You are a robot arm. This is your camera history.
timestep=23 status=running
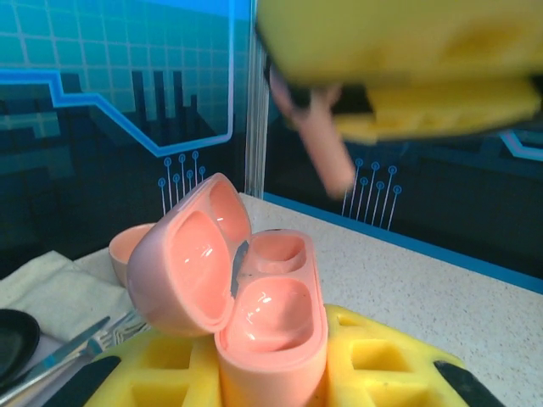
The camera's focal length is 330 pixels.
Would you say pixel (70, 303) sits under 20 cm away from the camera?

No

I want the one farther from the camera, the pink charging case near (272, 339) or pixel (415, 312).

Pixel (415, 312)

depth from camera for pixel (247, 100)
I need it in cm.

81 cm

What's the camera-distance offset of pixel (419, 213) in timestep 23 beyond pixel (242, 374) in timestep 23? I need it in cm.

62 cm

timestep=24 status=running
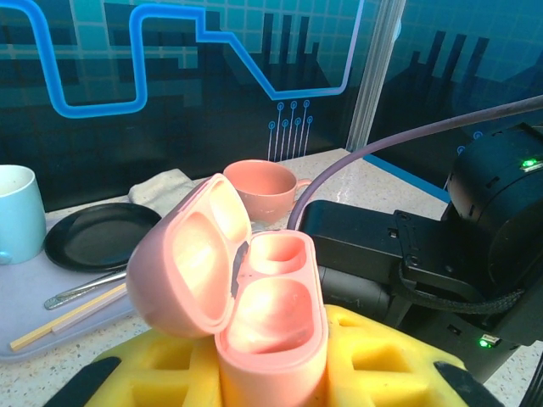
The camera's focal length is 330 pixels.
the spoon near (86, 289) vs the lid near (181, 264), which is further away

The spoon

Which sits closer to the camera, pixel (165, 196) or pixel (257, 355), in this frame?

Pixel (257, 355)

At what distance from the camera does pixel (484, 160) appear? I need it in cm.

15 cm

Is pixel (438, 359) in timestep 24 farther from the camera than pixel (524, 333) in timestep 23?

No

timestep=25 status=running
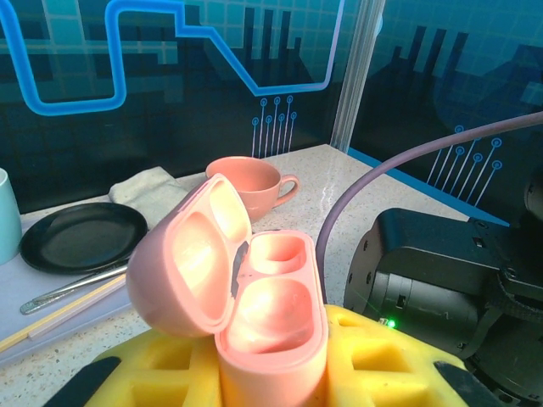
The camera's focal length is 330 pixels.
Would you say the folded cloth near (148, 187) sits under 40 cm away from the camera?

No

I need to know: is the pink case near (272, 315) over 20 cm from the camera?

No

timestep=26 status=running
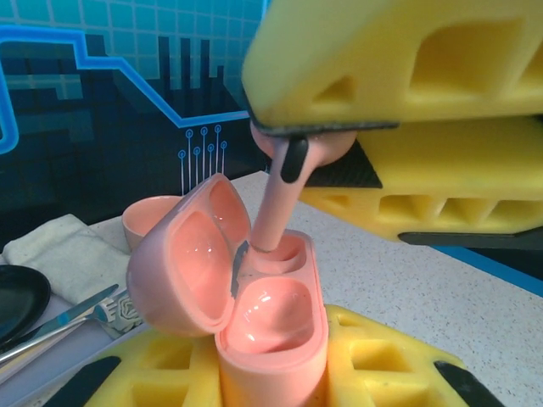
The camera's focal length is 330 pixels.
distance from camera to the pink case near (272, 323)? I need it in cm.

7 cm

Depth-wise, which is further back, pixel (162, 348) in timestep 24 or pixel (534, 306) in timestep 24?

Pixel (534, 306) in timestep 24

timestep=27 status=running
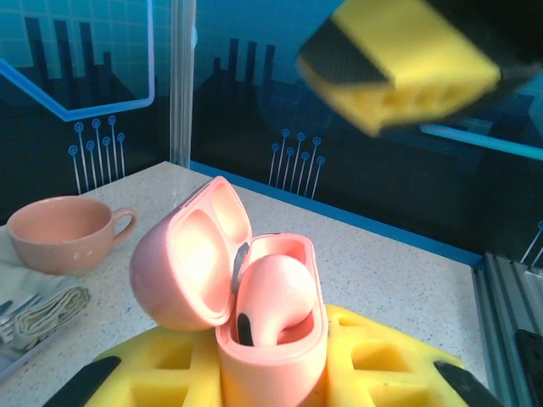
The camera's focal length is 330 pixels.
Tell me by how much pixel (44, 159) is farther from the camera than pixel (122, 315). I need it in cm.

16 cm

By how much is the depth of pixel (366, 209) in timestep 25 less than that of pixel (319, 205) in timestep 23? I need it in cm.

20 cm

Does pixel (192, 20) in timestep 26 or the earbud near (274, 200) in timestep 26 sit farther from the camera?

Pixel (192, 20) in timestep 26

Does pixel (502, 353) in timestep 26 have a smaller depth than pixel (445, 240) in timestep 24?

No

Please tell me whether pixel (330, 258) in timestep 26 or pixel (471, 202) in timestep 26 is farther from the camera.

Pixel (330, 258) in timestep 26

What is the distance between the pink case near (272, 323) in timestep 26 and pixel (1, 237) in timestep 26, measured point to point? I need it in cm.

56 cm

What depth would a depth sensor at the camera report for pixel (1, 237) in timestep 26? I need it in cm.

47 cm

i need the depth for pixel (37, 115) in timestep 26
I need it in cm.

45 cm

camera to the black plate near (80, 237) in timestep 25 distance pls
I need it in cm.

44 cm

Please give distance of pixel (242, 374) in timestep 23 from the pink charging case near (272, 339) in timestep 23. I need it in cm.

1 cm

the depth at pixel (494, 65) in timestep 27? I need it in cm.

10 cm

